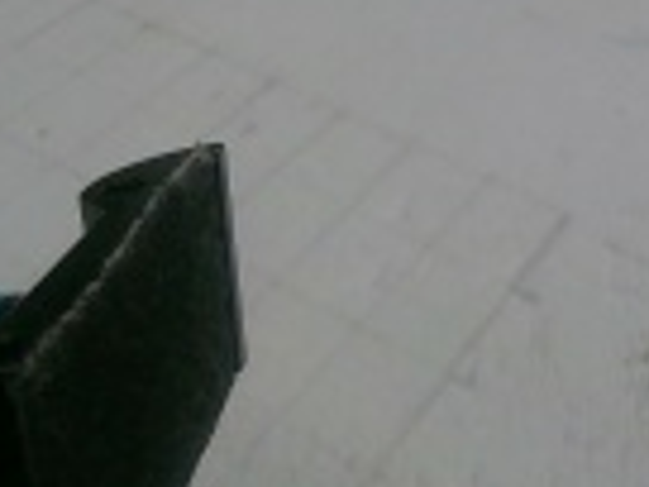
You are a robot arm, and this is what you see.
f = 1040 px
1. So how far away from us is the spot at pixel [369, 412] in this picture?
182 mm from the camera.
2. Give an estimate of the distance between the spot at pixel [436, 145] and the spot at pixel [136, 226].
That's roughly 151 mm.
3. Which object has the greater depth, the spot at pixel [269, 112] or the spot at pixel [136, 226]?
That's the spot at pixel [269, 112].
